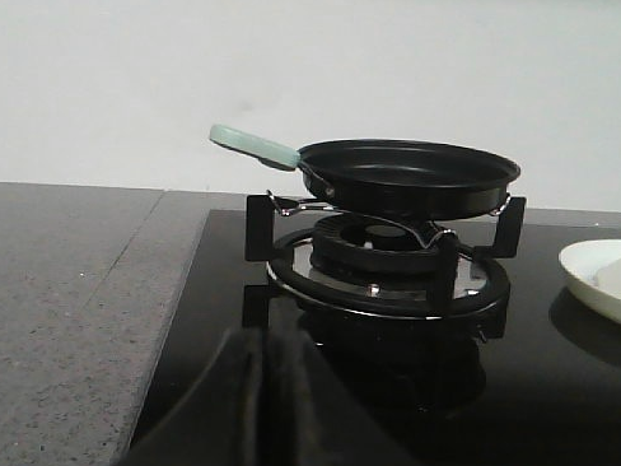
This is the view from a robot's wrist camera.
Q1. What is the true 3D distance from the point at (460, 439) to the point at (222, 206) in cm? A rough figure will do. Don't use digits.
A1. forty-four centimetres

Q2. I'd like the distance from the camera to the point at (103, 37). Give it in cm. A rough figure will do. Don't use digits.
A2. sixty-seven centimetres

Q3. How far would I have to move to get from the point at (103, 37) to the point at (197, 422) in a straight line in cm? A rough figure will do. Don't use digits.
A3. sixty-seven centimetres

Q4. how far between the point at (229, 115) and the point at (129, 183)
Give it in cm. A rough figure will do. Don't use digits.
A4. fourteen centimetres

Q5. Check whether the distance from the camera to the point at (129, 183) is below 100 centimetres.
A5. yes

Q6. Which is at less depth: the point at (460, 439) or the point at (229, 115)?
A6. the point at (460, 439)

Q7. Would you say the point at (222, 206) or the point at (197, 422) is farther from the camera?
A7. the point at (222, 206)

